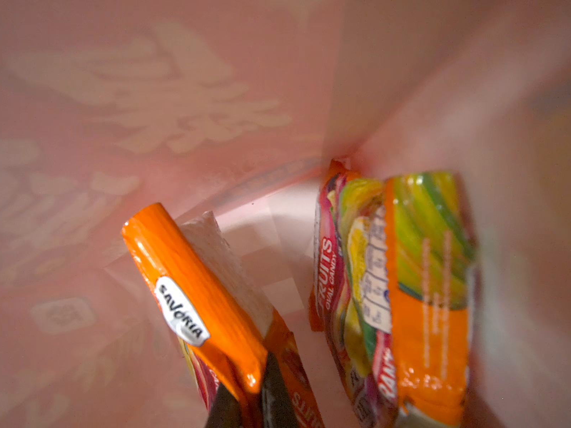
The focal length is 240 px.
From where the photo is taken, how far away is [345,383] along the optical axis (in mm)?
147

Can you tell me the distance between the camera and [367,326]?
10.7 cm

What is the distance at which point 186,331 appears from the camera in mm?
76

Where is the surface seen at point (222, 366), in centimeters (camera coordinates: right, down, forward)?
(-2.0, 4.6, 7.2)

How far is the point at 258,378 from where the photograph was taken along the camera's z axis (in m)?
0.072

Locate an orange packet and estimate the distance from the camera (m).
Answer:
(189,282), 0.079 m

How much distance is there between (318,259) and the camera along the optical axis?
0.593 feet

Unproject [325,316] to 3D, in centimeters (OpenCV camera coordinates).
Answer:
(2.8, 7.2, 18.0)

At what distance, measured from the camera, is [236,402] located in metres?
0.065

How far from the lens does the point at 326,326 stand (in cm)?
18.0

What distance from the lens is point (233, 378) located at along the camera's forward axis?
70 mm

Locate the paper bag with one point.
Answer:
(108, 111)
